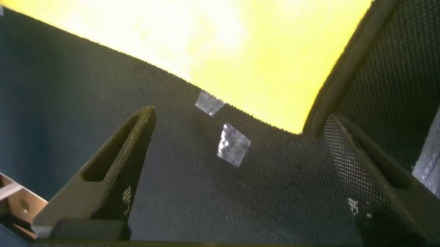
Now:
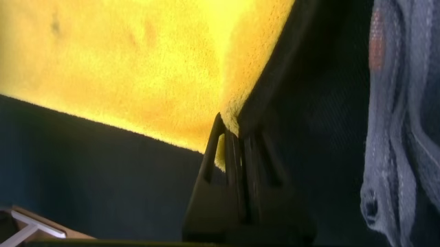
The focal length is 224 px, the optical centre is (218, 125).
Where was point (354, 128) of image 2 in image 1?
[402, 147]
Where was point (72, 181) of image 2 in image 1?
[55, 151]
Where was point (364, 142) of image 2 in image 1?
[411, 166]
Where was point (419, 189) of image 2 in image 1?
out of view
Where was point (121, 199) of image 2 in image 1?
hidden
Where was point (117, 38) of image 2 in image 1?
out of view
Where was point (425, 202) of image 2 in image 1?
out of view
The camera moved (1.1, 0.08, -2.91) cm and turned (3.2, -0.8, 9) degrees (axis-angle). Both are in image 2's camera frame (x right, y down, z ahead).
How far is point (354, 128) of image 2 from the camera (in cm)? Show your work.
Match in image 1: (402, 147)
Lens distortion: small
Without the rotation = (402, 147) rotated by (-3.2, 0.8, -9) degrees = (410, 130)
Parallax in x = 410 - 354 = 56 px
Pixels from centre = 410 - 218 = 192 px
Depth = (focal length * move right - pixels from centre * move ahead) / parallax = (224 * 1.1 - 192 * (-2.91)) / 56 = (246.4 - (-558.72)) / 56 = 805.12 / 56 = 14.4 cm
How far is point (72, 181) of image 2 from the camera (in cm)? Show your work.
Match in image 1: (55, 151)
Lens distortion: small
Without the rotation = (55, 151) rotated by (-3.2, 0.8, -9) degrees = (65, 188)
Parallax in x = 65 - 72 = -7 px, too small to triangulate
Depth by eye ≈ 25.9 cm
